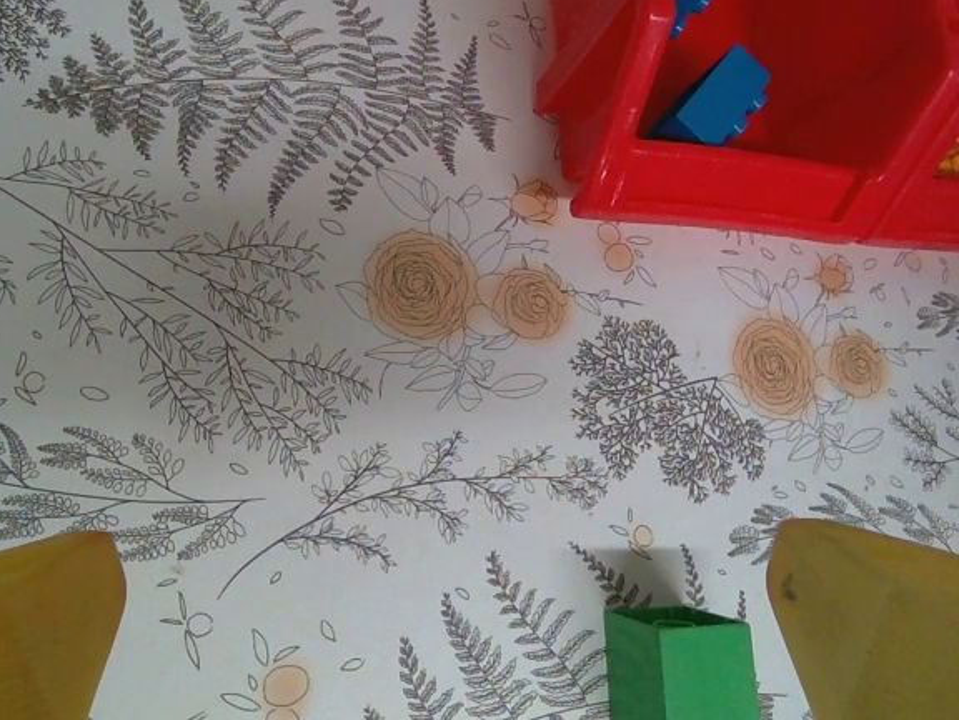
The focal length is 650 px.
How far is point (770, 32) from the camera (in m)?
0.283
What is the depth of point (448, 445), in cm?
21.5
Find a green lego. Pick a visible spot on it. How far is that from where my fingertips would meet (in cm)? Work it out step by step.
Where the fingertips would meet: at (444, 558), depth ≈ 9.4 cm
Green lego: at (680, 660), depth ≈ 18.6 cm
Forward = object depth - fingertip depth = 18.6 - 9.4 = 9.2 cm
Right of the fingertips ≈ 7.0 cm
Down from the fingertips ≈ 6.4 cm
Straight-line distance = √(forward² + right² + down²) = √(9.2² + 7.0² + 6.4²) = 13.2 cm
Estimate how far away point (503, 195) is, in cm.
24.3
